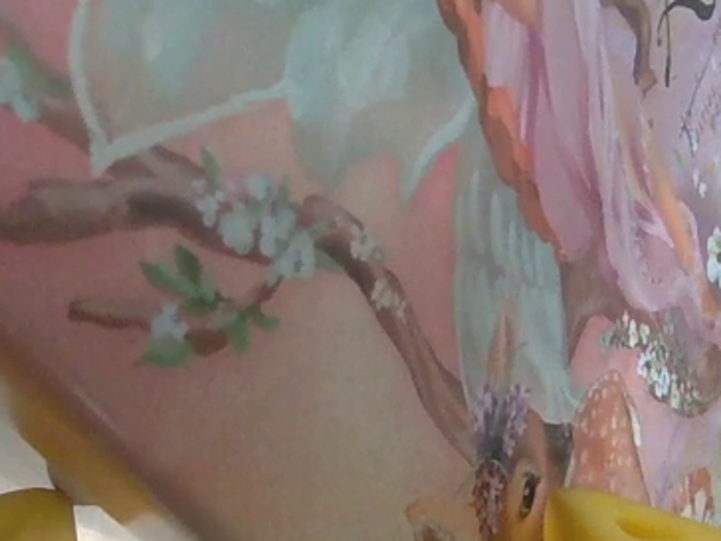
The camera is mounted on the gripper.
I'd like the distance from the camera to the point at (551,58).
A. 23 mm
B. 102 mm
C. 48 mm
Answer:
B
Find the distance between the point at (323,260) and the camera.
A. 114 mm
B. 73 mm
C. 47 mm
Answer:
B
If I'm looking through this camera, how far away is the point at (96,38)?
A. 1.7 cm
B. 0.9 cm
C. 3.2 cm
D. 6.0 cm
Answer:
D
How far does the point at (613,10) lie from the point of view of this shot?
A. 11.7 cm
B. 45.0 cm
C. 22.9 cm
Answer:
A
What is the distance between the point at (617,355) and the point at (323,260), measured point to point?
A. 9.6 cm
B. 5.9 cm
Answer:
B
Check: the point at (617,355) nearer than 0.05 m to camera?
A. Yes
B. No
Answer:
B
